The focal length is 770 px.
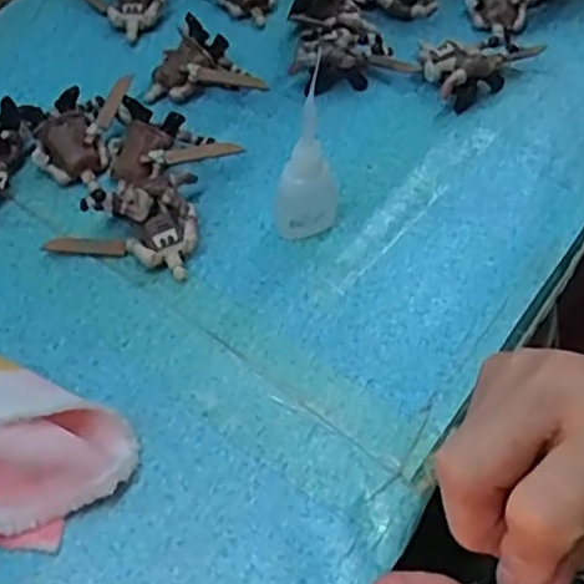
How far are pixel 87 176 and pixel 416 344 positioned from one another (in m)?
0.209

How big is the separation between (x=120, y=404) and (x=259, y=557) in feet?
0.325

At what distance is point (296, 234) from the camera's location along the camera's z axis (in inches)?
16.75

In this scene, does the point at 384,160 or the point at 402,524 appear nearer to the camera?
the point at 402,524

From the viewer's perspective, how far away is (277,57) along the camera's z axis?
0.506 m

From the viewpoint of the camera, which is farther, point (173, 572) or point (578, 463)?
point (173, 572)

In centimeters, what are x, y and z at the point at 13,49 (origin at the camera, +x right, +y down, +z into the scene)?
(-18.9, -16.5, 50.7)

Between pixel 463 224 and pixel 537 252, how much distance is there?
0.139 ft

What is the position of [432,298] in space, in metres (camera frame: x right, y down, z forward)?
(0.075, 0.003, 0.412)

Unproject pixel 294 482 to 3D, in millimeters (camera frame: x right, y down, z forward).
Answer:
(1, 88, 359)

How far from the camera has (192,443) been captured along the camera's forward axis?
14.43 inches

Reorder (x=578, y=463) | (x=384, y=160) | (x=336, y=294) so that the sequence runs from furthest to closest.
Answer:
1. (x=384, y=160)
2. (x=336, y=294)
3. (x=578, y=463)

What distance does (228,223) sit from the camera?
43.4 cm

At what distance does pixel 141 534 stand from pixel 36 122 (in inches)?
9.46

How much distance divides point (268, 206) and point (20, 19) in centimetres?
24.2

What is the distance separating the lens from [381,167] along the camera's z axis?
457 millimetres

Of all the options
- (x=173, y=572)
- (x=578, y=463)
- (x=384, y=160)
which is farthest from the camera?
(x=384, y=160)

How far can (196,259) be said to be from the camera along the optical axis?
0.419m

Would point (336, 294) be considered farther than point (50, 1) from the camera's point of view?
No

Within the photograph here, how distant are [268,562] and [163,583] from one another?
4.6 cm

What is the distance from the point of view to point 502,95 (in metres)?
0.493

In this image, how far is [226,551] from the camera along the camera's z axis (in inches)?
13.49

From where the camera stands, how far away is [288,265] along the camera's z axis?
42.1 cm
